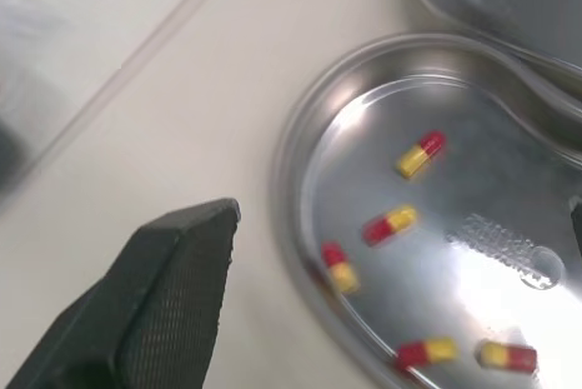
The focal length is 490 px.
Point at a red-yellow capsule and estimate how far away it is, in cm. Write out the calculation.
Location: (412, 161)
Edge pixels: (400, 172), (442, 134)
Size in pixels = sqrt((442 - 400)^2 + (172 - 134)^2) = 57 px
Physical size ≈ 2.2 cm
Depth = focal length * physical size / size in pixels = 490 * 2.2 / 57 = 18.9 cm
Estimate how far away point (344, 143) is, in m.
0.20
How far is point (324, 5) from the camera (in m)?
0.23
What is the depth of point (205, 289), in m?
0.08
